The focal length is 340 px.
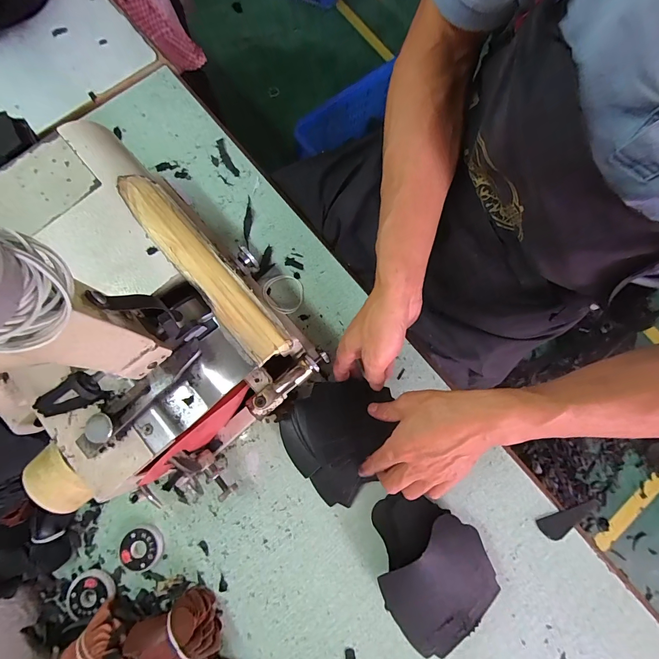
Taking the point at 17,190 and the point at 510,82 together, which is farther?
the point at 17,190

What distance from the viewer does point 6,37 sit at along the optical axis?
1.740ft

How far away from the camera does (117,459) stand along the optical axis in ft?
0.95

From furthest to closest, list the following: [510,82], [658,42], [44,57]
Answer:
[44,57]
[510,82]
[658,42]

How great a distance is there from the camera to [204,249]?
0.34 m

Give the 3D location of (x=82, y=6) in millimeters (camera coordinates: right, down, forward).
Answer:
(-412, -539, 556)

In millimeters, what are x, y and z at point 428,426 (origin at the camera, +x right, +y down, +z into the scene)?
(93, 91, 319)

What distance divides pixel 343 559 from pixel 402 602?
0.08 m

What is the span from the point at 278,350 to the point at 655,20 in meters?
0.30

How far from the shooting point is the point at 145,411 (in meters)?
0.30

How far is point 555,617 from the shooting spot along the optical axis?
0.38 m

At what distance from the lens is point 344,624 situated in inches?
15.12

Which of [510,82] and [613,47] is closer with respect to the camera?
[613,47]

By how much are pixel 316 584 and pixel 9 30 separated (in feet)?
3.05

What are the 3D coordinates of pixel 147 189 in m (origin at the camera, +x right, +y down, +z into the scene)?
(-0.190, -0.146, 0.349)

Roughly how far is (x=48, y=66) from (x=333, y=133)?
0.81m

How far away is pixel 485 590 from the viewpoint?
35.9 centimetres

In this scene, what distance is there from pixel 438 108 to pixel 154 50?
51.0cm

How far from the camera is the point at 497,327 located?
413 mm

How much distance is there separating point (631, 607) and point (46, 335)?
1.982 feet

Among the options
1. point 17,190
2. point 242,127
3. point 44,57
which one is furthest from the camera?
point 242,127

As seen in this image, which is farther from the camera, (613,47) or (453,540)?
(453,540)

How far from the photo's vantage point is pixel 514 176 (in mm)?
252
